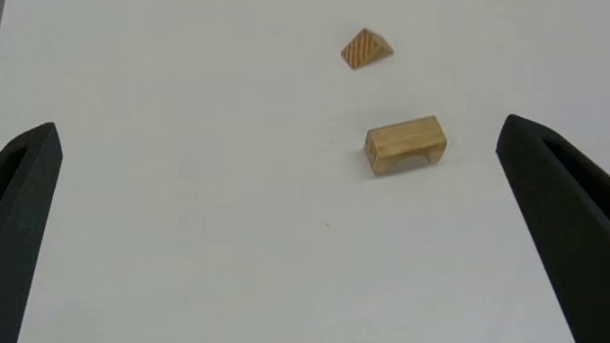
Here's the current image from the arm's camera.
small triangular block in frame: 1.
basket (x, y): Not in view.
arched block in frame: 1.
pixel (192, 115) distance from lens: 53.7 centimeters.
